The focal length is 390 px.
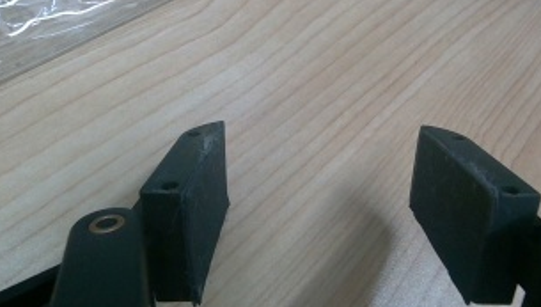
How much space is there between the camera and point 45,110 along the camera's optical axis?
11.4cm

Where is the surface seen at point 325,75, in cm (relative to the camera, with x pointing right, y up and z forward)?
(2.0, 2.8, 13.7)

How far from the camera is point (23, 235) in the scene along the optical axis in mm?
97

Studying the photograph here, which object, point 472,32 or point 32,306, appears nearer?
point 32,306

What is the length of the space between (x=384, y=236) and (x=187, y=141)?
0.206 ft

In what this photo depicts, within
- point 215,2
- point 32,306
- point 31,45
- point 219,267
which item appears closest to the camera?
point 32,306

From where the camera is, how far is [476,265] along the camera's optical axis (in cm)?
7.0

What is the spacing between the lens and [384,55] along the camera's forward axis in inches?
5.78

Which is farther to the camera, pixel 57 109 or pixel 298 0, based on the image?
pixel 298 0

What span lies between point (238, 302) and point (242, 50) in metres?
0.084

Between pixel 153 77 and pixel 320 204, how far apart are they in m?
0.067

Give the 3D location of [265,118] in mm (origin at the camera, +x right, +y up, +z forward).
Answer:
(-2, 12, 124)

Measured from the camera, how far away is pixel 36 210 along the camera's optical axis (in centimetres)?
10.0

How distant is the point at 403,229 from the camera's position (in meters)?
0.113

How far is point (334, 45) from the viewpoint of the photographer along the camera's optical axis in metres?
0.145

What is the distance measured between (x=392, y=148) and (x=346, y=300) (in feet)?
0.171

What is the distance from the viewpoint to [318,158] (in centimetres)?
12.0

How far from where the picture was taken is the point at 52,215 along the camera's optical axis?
0.100 meters

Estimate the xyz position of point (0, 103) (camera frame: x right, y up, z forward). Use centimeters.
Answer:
(-7.8, 1.4, 11.3)

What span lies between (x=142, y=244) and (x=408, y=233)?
0.260 ft

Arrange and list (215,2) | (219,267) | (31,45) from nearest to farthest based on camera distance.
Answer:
(219,267), (31,45), (215,2)

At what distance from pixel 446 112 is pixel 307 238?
0.239 ft

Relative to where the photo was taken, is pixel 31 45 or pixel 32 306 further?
pixel 31 45
